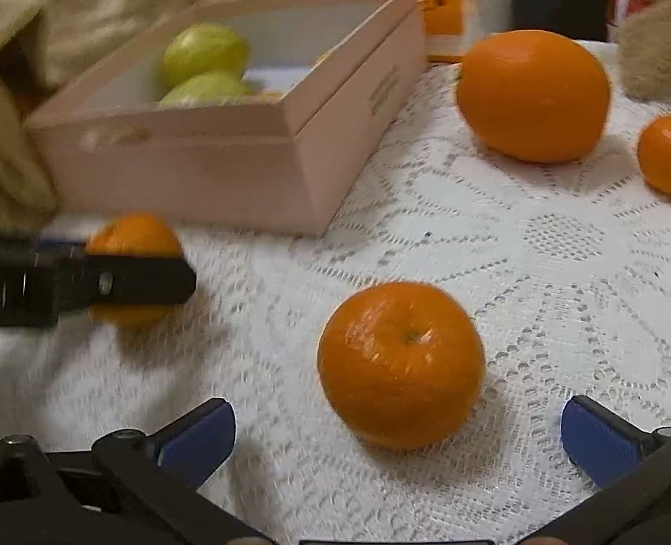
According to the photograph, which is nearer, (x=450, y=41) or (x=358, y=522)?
(x=358, y=522)

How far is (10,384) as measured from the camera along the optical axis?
0.632 feet

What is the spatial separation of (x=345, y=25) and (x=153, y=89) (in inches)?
5.92

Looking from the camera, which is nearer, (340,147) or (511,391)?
(511,391)

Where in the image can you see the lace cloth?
[627,302]

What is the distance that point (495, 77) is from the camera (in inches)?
8.20

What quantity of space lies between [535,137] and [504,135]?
1.5 centimetres

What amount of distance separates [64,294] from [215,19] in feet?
1.037

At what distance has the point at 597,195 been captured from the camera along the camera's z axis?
0.679 ft

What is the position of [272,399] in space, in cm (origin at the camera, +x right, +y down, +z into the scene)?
(-2.2, 4.2, 16.5)

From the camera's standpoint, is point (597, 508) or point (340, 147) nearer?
point (597, 508)

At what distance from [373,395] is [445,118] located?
0.668 feet

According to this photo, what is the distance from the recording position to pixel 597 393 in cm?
14.1

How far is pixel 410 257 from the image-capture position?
0.200m

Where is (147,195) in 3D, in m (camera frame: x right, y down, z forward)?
(-0.096, -0.039, 0.242)

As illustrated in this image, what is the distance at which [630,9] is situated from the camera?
3.606ft

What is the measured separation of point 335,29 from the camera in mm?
334

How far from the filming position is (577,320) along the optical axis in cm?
16.2
